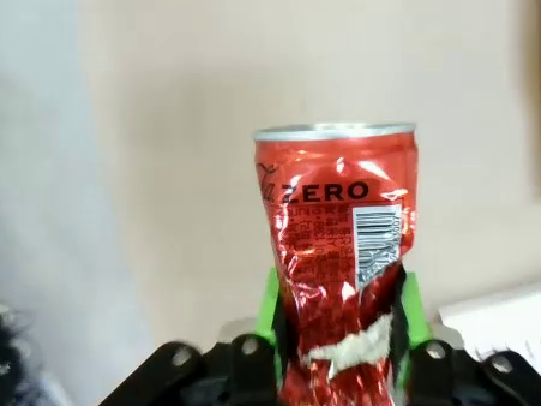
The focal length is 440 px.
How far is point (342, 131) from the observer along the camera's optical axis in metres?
0.119

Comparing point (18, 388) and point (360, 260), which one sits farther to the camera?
point (18, 388)

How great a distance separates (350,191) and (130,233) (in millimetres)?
205

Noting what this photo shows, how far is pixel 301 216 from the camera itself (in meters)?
0.125

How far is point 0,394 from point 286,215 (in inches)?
57.53

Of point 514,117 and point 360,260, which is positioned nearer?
point 360,260

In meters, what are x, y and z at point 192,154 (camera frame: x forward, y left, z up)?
(0.268, 0.049, 0.030)

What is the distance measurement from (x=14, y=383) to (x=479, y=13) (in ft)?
5.190

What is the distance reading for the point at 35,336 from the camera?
1.318m

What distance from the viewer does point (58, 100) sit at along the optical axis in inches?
40.83

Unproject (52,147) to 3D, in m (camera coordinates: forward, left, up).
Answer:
(1.087, 0.601, 0.148)

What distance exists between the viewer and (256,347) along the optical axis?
0.363 feet

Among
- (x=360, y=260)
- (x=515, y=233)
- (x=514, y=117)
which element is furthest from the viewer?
(x=515, y=233)

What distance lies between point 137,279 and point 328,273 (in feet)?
0.679

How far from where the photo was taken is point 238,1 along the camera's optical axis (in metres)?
0.236

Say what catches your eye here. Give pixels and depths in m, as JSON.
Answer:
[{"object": "dented red metal drink can", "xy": [338, 260], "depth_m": 0.127}]

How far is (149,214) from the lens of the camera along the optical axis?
11.08 inches

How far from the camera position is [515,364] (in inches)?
3.72
